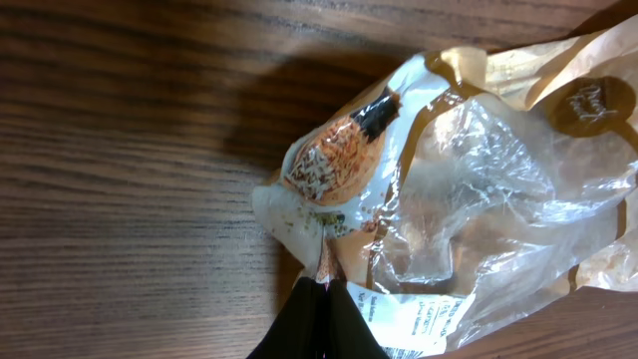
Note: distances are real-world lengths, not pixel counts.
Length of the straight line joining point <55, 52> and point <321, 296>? 9.3 centimetres
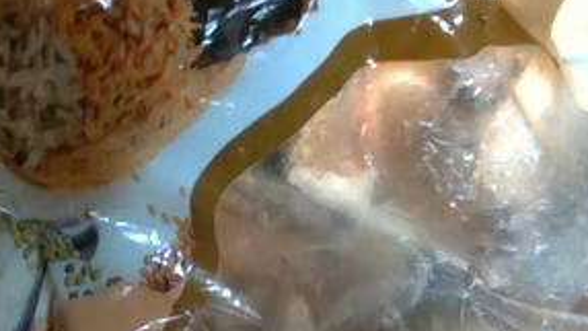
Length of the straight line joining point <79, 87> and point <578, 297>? 8.8 centimetres
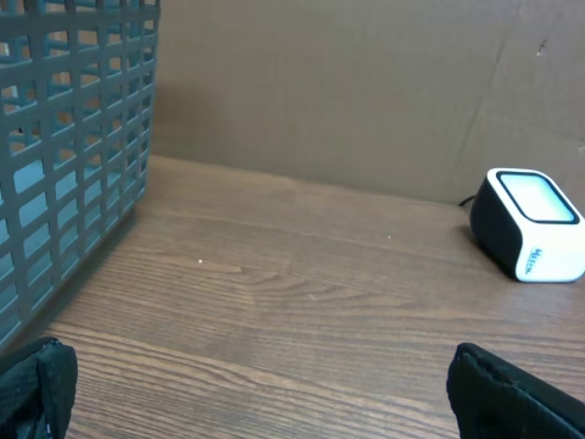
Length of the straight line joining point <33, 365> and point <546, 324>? 44.7 centimetres
